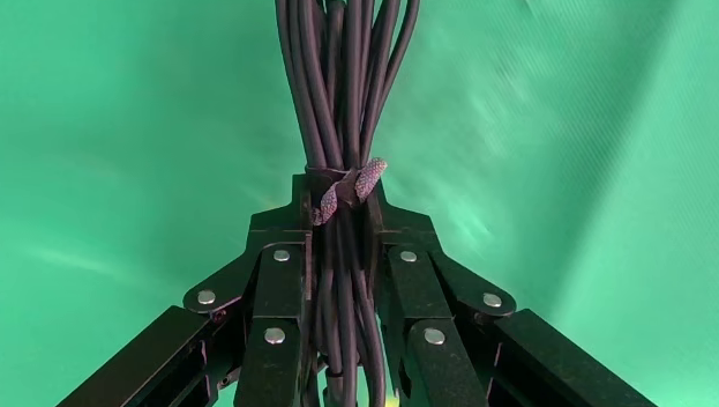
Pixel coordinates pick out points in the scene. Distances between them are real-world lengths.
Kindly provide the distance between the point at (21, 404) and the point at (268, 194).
14.4 centimeters.
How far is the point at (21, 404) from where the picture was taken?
20.8 centimeters.
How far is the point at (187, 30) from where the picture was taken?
18.3 centimeters.
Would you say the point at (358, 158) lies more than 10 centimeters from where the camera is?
Yep.
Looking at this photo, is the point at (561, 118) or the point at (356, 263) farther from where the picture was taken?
The point at (561, 118).
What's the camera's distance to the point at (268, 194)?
19.7 centimeters.
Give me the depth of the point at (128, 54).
18.4 centimeters.
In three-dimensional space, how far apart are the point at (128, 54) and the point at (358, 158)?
10.5 centimeters.
